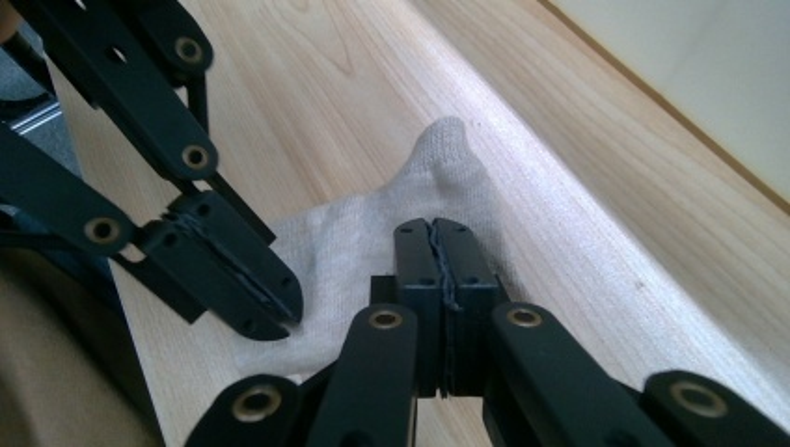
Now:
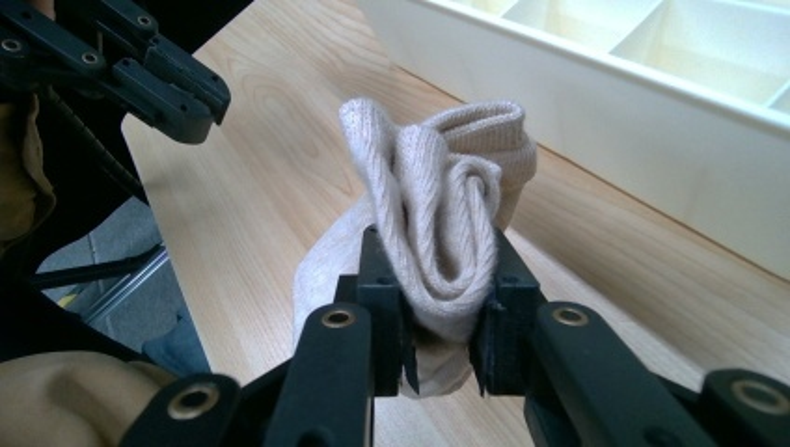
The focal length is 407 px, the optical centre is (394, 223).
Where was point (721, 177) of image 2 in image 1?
out of view
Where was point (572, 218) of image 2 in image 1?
[648, 174]
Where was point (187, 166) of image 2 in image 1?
out of view
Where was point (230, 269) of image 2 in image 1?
hidden
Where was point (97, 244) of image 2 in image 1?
out of view
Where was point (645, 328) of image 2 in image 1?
[719, 328]
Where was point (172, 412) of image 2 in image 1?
on the gripper
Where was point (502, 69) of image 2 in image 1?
out of view
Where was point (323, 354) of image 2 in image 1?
on the gripper
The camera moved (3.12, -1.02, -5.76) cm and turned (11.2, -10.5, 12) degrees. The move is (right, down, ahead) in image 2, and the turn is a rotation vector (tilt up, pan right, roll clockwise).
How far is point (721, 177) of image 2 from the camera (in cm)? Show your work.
In image 1: out of view, so can't triangulate
Depth by eye ≈ 12.4 cm
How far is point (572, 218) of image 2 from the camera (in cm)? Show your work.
In image 1: (648, 174)
Lens distortion: small
Corrected for the turn = (648, 174) rotated by (-11.2, 10.5, -12) degrees = (749, 185)
Parallax in x = 749 - 572 = 177 px
Pixels from centre = 749 - 394 = 355 px
Depth = (focal length · move right - pixels from centre · move ahead) / parallax = (407 · 3.12 - 355 · (-5.76)) / 177 = (1269.84 - (-2044.8)) / 177 = 3314.64 / 177 = 18.7 cm
